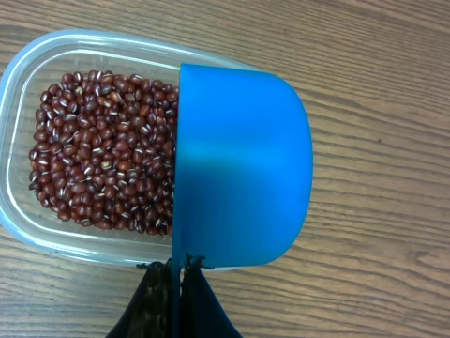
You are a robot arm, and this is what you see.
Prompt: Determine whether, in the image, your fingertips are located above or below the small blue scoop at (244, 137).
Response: below

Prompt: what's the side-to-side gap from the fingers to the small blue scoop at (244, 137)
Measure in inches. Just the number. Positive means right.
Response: 0.8

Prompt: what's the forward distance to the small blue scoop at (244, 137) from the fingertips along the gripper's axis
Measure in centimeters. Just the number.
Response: 2.1

